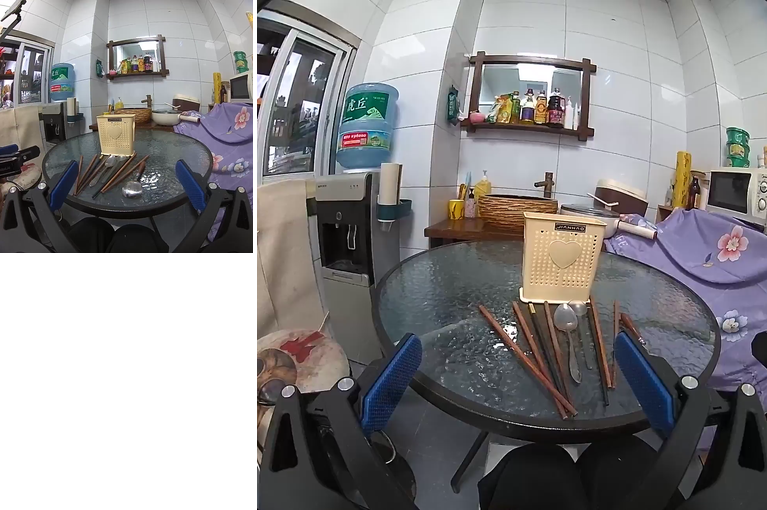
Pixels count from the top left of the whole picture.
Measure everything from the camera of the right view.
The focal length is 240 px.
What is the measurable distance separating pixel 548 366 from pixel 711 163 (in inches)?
57.64

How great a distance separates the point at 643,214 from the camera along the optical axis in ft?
3.806

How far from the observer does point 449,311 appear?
0.386 m

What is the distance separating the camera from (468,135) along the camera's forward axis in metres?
1.330

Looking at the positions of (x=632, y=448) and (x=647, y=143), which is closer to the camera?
(x=632, y=448)

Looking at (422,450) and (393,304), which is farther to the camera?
(422,450)

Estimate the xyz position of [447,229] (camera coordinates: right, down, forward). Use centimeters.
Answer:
(-28.7, -11.7, 104.8)

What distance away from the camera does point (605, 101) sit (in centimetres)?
119.5

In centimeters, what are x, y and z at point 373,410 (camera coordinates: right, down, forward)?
(-4.8, 5.3, 6.0)

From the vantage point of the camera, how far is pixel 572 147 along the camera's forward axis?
1.306 meters

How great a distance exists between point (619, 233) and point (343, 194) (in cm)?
118.3

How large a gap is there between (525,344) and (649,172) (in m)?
1.459

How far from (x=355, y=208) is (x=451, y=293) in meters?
0.660

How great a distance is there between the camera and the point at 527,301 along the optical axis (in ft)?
1.419

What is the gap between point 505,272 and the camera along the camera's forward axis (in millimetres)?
579

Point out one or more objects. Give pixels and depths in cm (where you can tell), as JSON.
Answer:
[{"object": "perforated utensil holder", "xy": [563, 264], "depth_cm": 41.1}, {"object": "round glass table", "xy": [425, 290]}]

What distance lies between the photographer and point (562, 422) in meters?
0.187

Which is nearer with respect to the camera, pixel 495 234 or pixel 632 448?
pixel 632 448
